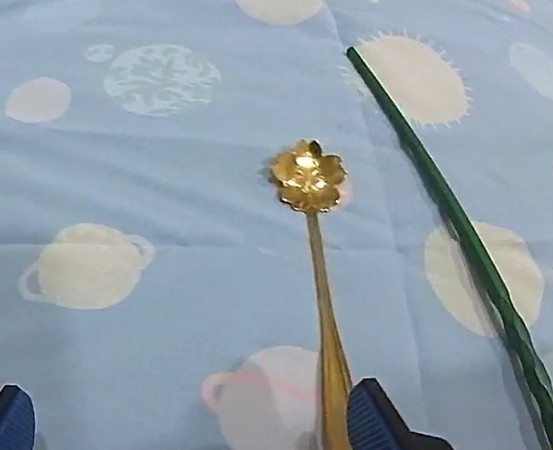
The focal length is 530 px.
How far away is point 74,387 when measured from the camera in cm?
14.4

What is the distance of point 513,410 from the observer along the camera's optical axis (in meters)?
0.163

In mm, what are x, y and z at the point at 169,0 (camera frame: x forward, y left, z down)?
(262, 54, -122)

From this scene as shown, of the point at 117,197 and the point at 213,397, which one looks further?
the point at 117,197

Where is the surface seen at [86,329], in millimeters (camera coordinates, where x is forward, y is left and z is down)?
(156, 59, 33)

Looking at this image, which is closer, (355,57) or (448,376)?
(448,376)

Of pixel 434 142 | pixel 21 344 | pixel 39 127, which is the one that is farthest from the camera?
pixel 434 142

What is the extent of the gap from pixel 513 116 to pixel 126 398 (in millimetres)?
225

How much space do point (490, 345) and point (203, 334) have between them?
0.336 feet

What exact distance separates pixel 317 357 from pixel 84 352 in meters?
0.073

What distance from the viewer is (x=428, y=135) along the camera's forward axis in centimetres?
23.0

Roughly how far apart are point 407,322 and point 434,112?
111 mm

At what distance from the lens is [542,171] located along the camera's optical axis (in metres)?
0.232

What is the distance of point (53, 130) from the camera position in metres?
0.199

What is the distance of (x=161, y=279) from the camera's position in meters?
0.170

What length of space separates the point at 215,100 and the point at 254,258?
79mm

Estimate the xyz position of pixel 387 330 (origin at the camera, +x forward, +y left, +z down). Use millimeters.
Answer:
(173, -38, 35)

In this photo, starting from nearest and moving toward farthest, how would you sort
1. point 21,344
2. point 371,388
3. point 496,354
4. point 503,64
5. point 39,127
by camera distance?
point 371,388 < point 21,344 < point 496,354 < point 39,127 < point 503,64

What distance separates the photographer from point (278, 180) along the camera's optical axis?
0.197m

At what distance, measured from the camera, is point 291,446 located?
14.6 cm

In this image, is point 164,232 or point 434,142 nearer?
point 164,232

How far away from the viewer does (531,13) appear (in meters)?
0.326

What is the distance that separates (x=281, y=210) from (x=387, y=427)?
0.107m
